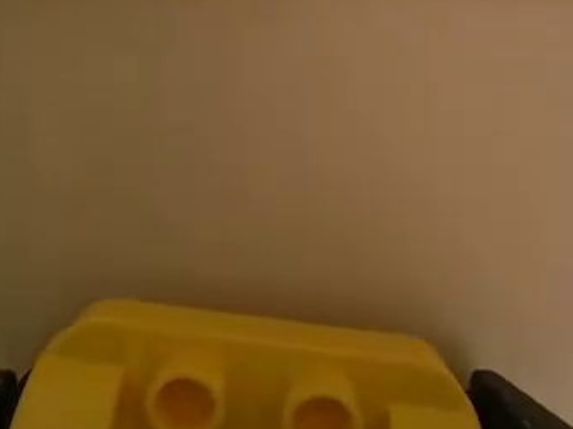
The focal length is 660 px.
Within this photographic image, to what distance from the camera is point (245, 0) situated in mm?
90

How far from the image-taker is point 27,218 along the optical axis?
9.6cm

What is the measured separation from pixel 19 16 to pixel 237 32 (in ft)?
0.10

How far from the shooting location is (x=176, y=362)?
7.8cm

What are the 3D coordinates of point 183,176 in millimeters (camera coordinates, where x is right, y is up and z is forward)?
(-15, 6, 94)

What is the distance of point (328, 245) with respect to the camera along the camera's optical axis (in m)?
0.10

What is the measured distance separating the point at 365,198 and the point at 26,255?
0.05 m

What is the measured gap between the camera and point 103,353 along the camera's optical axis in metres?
0.08

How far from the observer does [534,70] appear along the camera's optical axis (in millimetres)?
92

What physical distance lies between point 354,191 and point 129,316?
0.04m

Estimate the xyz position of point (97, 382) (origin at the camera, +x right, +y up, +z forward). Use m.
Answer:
(-0.022, -0.020, 0.077)

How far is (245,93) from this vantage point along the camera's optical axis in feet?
0.30

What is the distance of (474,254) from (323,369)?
31mm

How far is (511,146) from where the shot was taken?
0.09 m

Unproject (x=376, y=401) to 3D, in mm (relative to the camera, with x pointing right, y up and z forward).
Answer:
(10, -22, 80)

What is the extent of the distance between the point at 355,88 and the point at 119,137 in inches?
1.36

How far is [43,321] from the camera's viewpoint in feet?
0.33
